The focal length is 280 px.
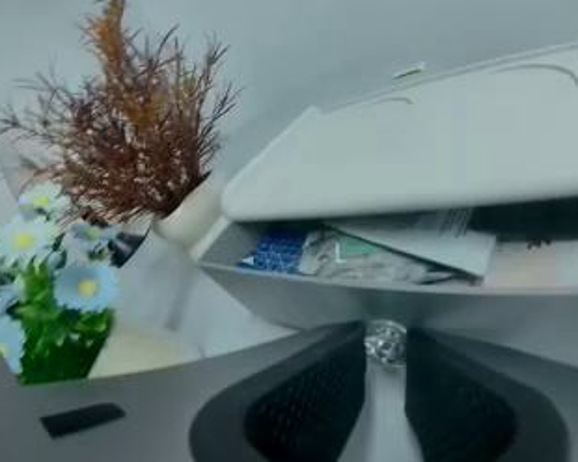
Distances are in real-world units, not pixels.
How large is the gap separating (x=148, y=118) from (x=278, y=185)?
0.140m

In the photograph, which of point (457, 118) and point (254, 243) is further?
point (254, 243)

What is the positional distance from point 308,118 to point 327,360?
0.663ft

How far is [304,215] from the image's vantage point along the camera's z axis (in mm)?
141

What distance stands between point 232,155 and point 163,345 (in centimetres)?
57.1

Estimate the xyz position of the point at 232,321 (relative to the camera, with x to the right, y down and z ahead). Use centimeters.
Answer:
(-4.9, 7.6, 24.6)

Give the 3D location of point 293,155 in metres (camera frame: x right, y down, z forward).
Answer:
(0.002, -0.052, 0.194)

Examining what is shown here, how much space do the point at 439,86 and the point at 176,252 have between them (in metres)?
0.410

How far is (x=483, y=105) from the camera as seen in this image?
0.110m

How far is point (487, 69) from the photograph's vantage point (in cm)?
13.6

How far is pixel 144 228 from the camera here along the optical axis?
631 mm

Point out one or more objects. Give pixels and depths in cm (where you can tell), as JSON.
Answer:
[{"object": "white box", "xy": [468, 118], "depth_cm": 11.0}, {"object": "small silvery knob", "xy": [385, 343]}, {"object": "small packets", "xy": [371, 250], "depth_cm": 13.4}]

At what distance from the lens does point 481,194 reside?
79 mm

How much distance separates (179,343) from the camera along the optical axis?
22.3 centimetres

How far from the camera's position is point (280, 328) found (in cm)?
20.0

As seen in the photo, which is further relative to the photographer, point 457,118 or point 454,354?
point 457,118

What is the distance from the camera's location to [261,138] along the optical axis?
652 mm

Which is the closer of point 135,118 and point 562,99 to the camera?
point 562,99
